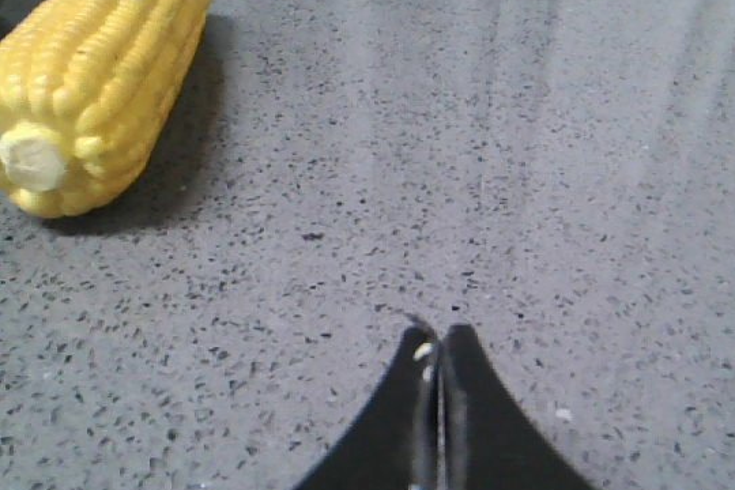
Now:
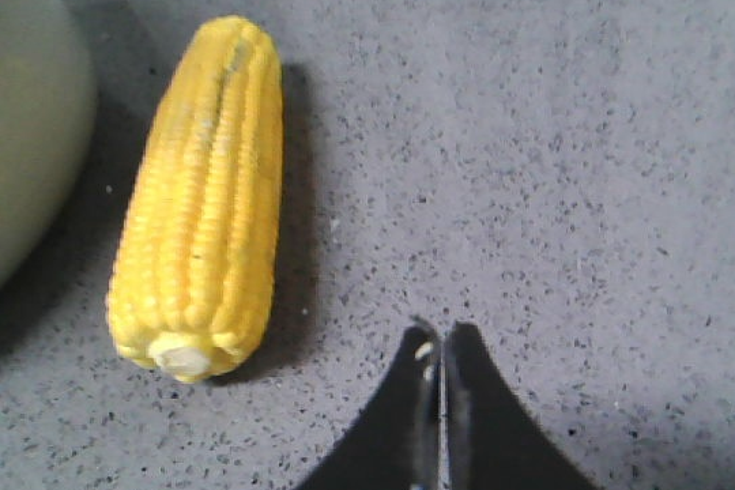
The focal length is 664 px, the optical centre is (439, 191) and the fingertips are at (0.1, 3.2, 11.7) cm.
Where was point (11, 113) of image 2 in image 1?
out of view
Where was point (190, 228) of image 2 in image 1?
[81, 32]
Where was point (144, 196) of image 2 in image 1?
[37, 13]
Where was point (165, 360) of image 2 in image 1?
[13, 157]
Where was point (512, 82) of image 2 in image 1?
[437, 56]
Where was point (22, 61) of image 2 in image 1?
out of view
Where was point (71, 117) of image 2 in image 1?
out of view
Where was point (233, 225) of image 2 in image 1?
[128, 51]
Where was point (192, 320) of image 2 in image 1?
[59, 104]
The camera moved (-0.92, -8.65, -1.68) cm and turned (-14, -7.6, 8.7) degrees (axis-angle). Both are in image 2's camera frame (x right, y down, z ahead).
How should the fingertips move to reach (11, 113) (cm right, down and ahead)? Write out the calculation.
In image 1: out of view, so can't triangulate
Depth ~ 24.7 cm
Right of the camera ~ -15.7 cm
Down from the camera ~ -2.9 cm
From the fingertips = (right, down, depth) - fingertips = (-15.7, -2.9, 24.7) - (0.1, 3.2, 11.7) = (-15.8, -6.1, 13.0) cm
Would closing now pinch that exact spot? no
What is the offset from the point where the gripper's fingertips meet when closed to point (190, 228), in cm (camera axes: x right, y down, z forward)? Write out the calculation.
In image 1: (81, 32)
Lens distortion: small
Without the rotation = (81, 32) rotated by (14, 7.6, -8.7) degrees = (132, -84)
Shift in y = -84 - 228 = -312 px
Pixels from centre = -84 - 191 = -275 px
Depth = (focal length * move down - pixels from centre * move ahead) / shift = (664 * (-8.65) - (-275) * (-1.68)) / (-312) = (-5743.6 - 462) / (-312) = -6205.6 / (-312) = 19.9 cm
Right of the camera = (x - centre x) * depth / focal length = (190 - 439) * 19.9 / 664 = -7.5 cm
Down from the camera = (y - centre y) * depth / focal length = (228 - 191) * 19.9 / 664 = 1.1 cm
From the fingertips = (right, down, depth) - fingertips = (-7.5, 1.1, 19.9) - (0.1, 3.2, 11.7) = (-7.6, -2.1, 8.2) cm
Would closing now pinch that exact spot? no
